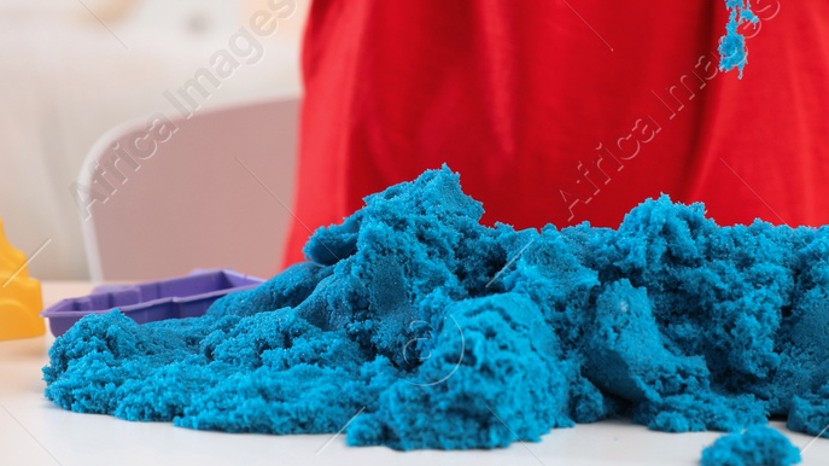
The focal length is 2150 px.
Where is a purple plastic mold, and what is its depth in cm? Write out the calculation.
Position in the image: (152, 298)
Edge pixels: (42, 316), (262, 281)
Span in the image = √((262 − 42)² + (316 − 281)²) = 223 px
Real span ≈ 9.0 cm
Depth = focal length × real span ÷ span in the image = 2150 × 9.0 ÷ 223 = 86.8 cm
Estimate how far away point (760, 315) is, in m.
0.71
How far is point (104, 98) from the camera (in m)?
2.02
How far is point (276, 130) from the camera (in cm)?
122.7
